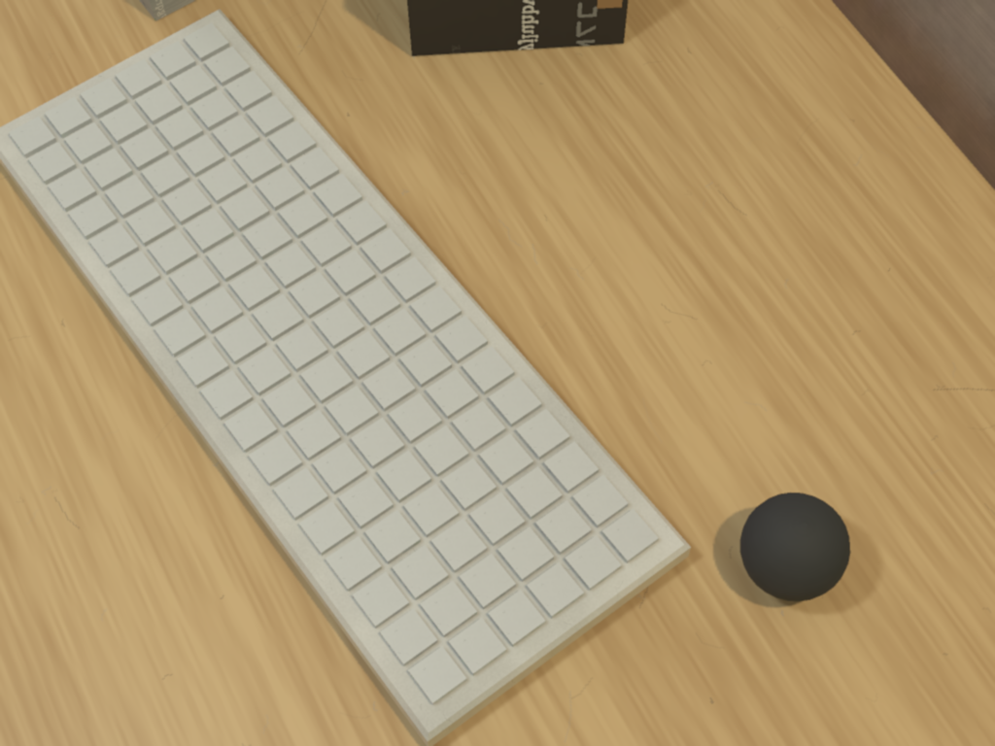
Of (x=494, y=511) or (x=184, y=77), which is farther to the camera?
(x=184, y=77)

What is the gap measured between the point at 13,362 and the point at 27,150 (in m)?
0.105

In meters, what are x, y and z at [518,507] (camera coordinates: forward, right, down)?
(0.601, 0.008, 0.055)

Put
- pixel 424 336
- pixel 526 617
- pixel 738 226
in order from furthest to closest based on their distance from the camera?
pixel 738 226 → pixel 424 336 → pixel 526 617

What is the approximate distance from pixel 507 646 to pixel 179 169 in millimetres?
271

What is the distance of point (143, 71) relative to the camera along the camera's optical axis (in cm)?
70.8

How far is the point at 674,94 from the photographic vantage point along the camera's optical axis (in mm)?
720

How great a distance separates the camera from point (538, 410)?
62.2 centimetres

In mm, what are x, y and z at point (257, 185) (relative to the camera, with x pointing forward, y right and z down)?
(676, -109, -86)

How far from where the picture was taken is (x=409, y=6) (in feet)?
2.301

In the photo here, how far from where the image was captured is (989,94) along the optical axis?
1.187 m

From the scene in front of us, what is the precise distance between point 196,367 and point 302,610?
0.377 feet

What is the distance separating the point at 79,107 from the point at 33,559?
0.726ft

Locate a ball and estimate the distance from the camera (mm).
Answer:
(795, 547), 563 mm

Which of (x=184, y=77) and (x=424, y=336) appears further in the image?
(x=184, y=77)

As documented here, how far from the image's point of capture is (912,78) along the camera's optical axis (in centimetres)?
127.5

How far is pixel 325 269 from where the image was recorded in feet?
2.155

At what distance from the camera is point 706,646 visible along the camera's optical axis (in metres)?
0.587
